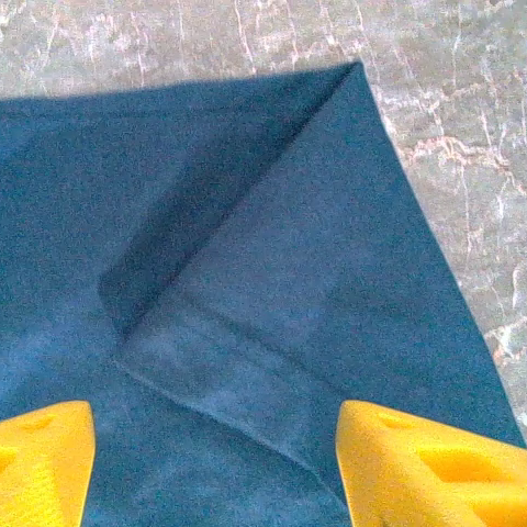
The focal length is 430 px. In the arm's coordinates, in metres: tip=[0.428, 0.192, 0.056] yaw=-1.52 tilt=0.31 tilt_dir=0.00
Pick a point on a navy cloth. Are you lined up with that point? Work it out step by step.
Navy cloth: pixel (205, 260)
Going straight down, the gripper lands at: (213, 360)
Offset right in the picture ≈ -0.002 m
Offset up in the picture ≈ 0.030 m
Picture right, in the arm's axes = (cos(yaw), sin(yaw)) = (cos(-1.52), sin(-1.52)) = (0.051, -0.999)
Picture up, in the arm's axes = (-sin(yaw), cos(yaw)) = (0.999, 0.051)
Move = offset right × picture right + offset up × picture up = -0.002 × (0.051, -0.999) + 0.030 × (0.999, 0.051) = (0.030, 0.004) m
Target = tip + move = (0.428, 0.192) + (0.030, 0.004) = (0.458, 0.196) m
Distance to move = √(0.030² + 0.004²) = 0.030 m
Lined up (within 0.02 m)? 0.030 ≥ 0.02, so no
